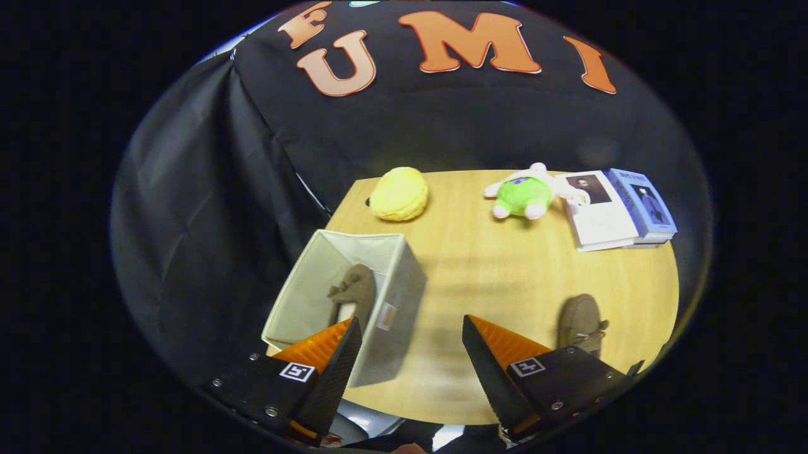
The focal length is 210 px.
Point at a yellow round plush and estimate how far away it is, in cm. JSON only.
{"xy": [399, 196], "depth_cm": 48.3}
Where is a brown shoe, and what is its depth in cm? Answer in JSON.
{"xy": [576, 317], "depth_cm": 22.9}
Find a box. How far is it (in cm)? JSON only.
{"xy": [335, 251], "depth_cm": 38.7}
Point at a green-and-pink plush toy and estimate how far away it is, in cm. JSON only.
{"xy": [526, 191], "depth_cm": 37.3}
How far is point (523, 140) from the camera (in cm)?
51.9
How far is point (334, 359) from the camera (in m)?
0.083
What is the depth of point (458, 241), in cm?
46.8
